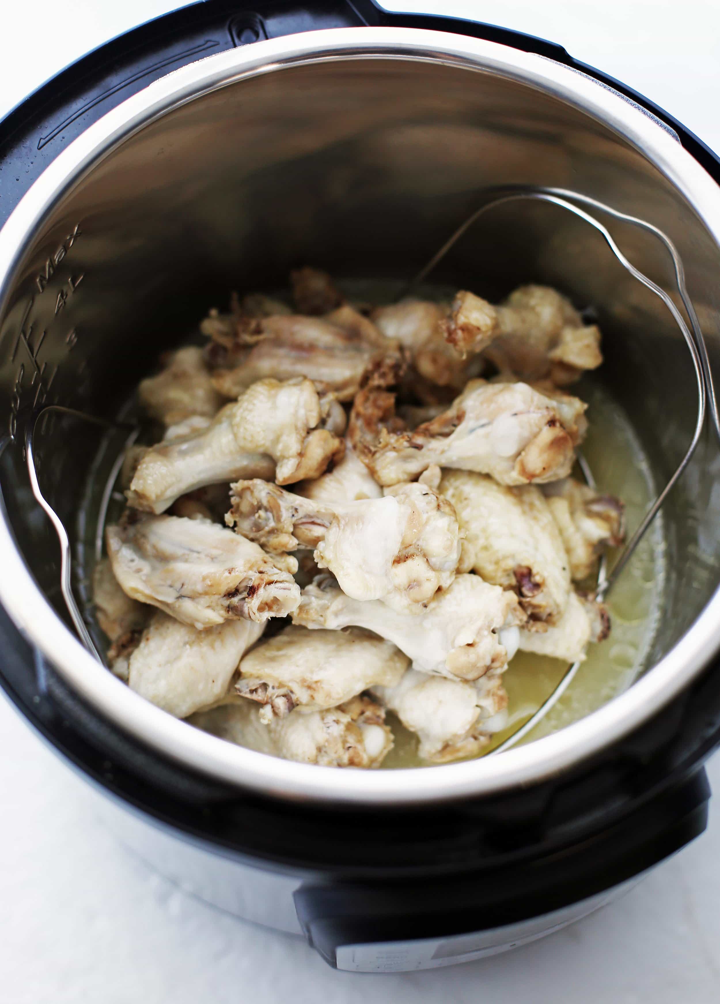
What's the minimum gripper opening that fits around the pile of chicken wings? -> About 7.2 in across.
From where this photo was taken, how far away is the pressure cooker handle @ column 496, row 894? -> About 11.2 in.
How long is the pressure cooker handle @ column 496, row 894, measured along its longest visible side? -> Around 4.1 in long.
